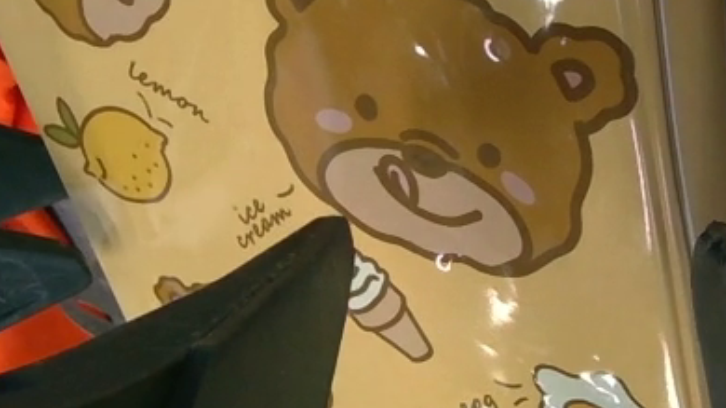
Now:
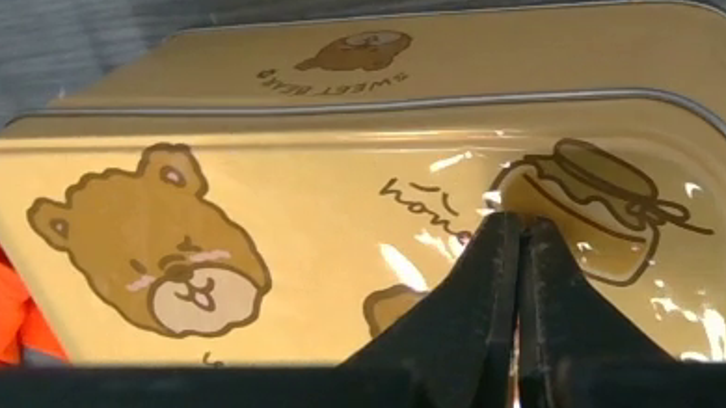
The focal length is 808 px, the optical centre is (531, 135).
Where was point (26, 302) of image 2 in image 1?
[12, 89]
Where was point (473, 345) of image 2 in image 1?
on the gripper
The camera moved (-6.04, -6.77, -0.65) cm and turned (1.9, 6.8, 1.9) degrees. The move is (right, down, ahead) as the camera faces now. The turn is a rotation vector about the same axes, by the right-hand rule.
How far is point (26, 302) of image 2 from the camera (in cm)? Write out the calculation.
Same point in image 1: (12, 89)
Lens distortion: small
With the camera's turn undone = (12, 89) rotated by (-1.9, -6.8, -1.9) degrees = (-136, 133)
Shift in y = 133 - 302 = -169 px
Pixels from centre = 133 - 135 = -2 px
Depth = (focal length · move down - pixels from centre · move ahead) / shift = (808 · (-6.77) - (-2) · (-0.65)) / (-169) = (-5470.16 - 1.3) / (-169) = -5471.46 / (-169) = 32.4 cm
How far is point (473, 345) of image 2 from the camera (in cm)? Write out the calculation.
Same point in image 1: it moves with the camera, so can't triangulate
Estimated depth ≈ 8.5 cm
